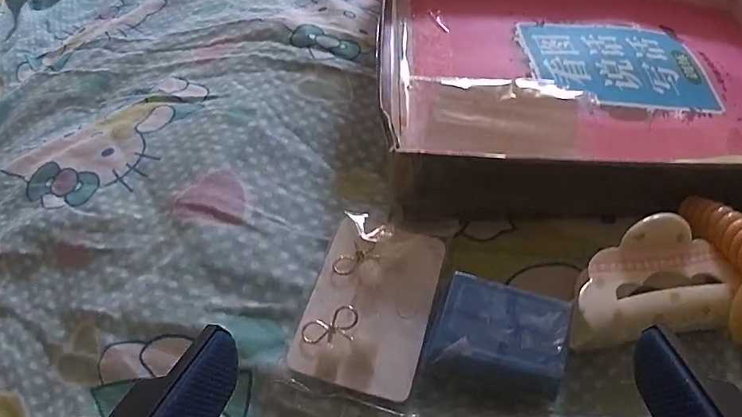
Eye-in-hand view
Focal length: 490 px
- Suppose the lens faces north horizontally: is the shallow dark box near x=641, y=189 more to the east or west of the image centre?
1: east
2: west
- 1
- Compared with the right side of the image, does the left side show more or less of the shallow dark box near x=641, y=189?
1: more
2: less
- 2
